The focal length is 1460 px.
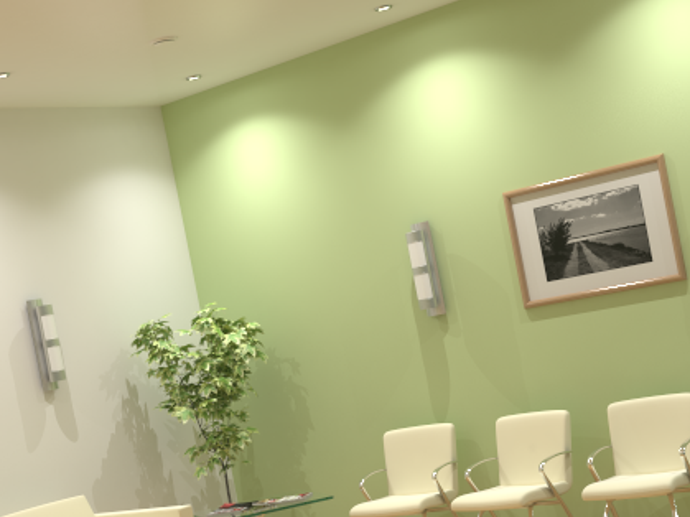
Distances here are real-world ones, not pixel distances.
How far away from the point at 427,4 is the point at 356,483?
10.2 feet

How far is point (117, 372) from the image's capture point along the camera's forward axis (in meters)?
9.53

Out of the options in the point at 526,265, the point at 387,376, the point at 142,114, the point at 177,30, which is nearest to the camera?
the point at 177,30

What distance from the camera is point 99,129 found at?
9.82 m

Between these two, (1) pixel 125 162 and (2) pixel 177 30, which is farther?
(1) pixel 125 162

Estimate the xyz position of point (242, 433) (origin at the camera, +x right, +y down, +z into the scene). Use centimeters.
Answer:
(-66, 114, 945)

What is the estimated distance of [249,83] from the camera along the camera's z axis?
32.4 ft

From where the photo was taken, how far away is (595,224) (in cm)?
854

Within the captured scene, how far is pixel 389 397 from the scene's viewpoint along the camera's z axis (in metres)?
9.44

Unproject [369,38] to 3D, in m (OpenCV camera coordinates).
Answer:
(0.14, -1.36, 9.31)

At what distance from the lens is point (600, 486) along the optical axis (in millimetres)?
7857

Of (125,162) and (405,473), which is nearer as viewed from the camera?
(405,473)

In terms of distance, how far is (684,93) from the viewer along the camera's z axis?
820 cm

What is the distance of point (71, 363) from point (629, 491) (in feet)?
11.8

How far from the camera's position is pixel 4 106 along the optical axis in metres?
9.10

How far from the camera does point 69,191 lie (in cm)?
949

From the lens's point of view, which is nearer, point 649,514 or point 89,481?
point 649,514

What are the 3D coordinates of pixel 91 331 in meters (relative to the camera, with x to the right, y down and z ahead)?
(-1.65, 0.47, 9.41)

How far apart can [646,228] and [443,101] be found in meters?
1.49

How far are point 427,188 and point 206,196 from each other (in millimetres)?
1781

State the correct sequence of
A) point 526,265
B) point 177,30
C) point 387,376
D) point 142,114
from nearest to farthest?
point 177,30 → point 526,265 → point 387,376 → point 142,114

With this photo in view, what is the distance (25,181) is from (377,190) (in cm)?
223

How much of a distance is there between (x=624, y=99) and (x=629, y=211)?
2.02 ft
